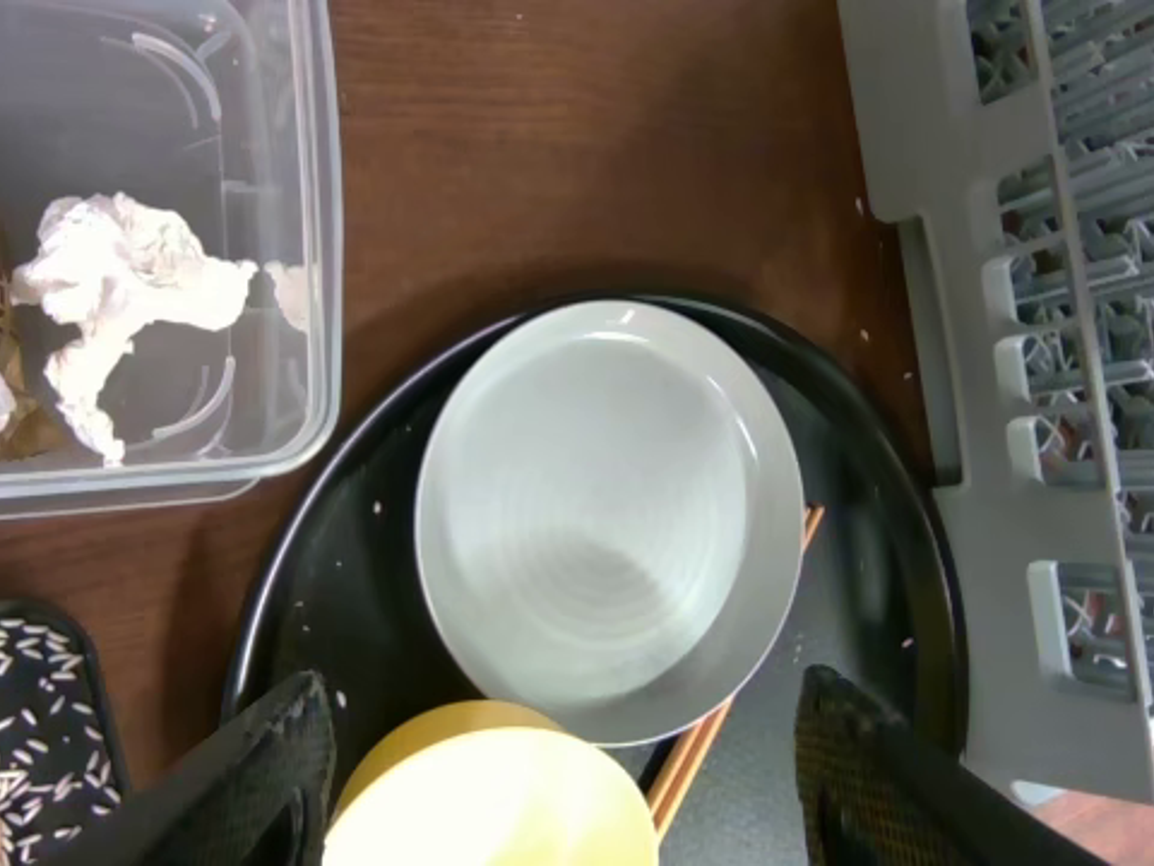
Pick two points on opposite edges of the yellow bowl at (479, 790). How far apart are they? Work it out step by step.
Physical size ≈ 9.6 cm
Edge pixels: (349, 783), (633, 783)
Apparent size = 633 - 349 = 284 px
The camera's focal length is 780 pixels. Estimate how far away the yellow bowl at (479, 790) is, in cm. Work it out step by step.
Distance = focal length × physical size / apparent size = 780 × 9.6 / 284 = 26.4 cm
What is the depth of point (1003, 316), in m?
0.393
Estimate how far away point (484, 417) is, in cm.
32.7
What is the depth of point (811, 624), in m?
0.394
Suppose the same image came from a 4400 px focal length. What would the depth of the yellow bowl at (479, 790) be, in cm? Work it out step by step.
Distance = focal length × physical size / apparent size = 4400 × 9.6 / 284 = 148.7 cm
